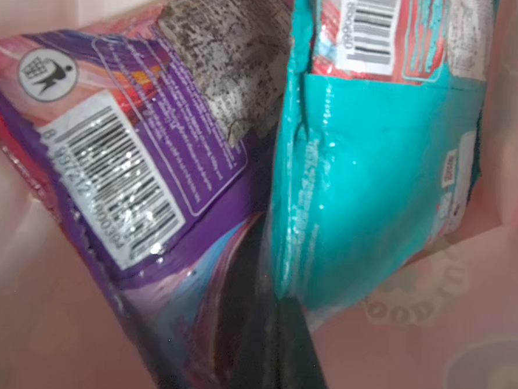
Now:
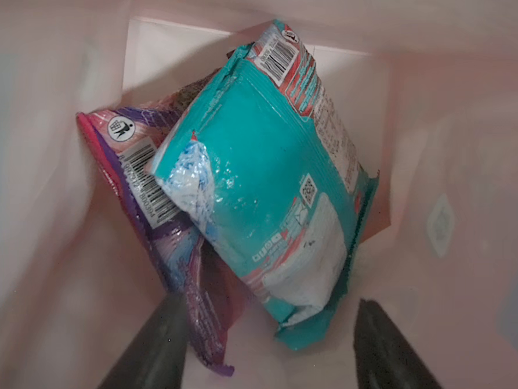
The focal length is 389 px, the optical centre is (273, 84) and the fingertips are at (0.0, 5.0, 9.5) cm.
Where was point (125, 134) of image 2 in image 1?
[56, 86]
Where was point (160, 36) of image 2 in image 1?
out of view
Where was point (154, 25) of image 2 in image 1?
out of view
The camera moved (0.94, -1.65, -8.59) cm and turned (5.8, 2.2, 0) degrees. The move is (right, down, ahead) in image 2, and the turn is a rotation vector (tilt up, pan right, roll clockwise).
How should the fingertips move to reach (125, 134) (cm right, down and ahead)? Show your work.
Same point in image 1: (56, 86)
Lens distortion: small
With the camera's turn undone = (56, 86) rotated by (-5.8, -2.2, 0) degrees = (35, 126)
Disparity in x = 35 - 125 = -90 px
Pixels from centre = 35 - 273 = -238 px
Depth = (focal length * move right - pixels from centre * move ahead) / disparity = (389 * 0.94 - (-238) * (-8.59)) / (-90) = (365.66 - 2044.42) / (-90) = -1678.76 / (-90) = 18.7 cm
Right of the camera ~ -7.1 cm
Down from the camera ~ 2.2 cm
From the fingertips = (right, down, depth) - fingertips = (-7.1, 2.2, 18.7) - (0.0, 5.0, 9.5) = (-7.1, -2.8, 9.2) cm
Between the fingers? no
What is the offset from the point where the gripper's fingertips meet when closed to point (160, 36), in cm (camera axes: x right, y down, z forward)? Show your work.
Same point in image 1: out of view, so can't triangulate
Estimated depth ~ 24.7 cm
Right of the camera ~ -7.1 cm
Down from the camera ~ -2.9 cm
From the fingertips = (right, down, depth) - fingertips = (-7.1, -2.9, 24.7) - (0.0, 5.0, 9.5) = (-7.1, -7.9, 15.2) cm
Between the fingers? no
